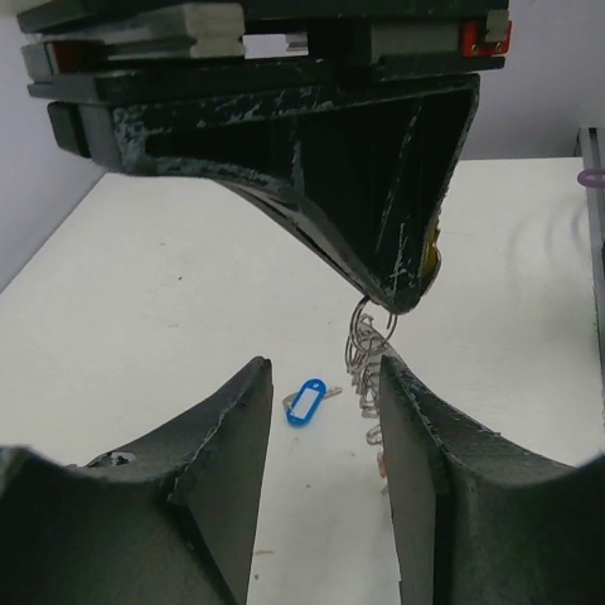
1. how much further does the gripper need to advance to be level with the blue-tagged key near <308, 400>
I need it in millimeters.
It's 133 mm.
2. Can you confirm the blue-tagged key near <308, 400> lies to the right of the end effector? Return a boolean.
false
